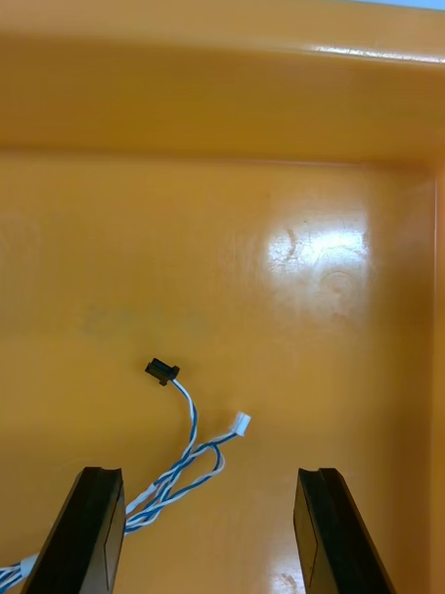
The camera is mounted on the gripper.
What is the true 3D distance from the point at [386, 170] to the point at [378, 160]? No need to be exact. Straight line: 6 mm.
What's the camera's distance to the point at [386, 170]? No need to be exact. 169 mm or so.
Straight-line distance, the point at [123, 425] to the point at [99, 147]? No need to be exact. Just about 108 mm.
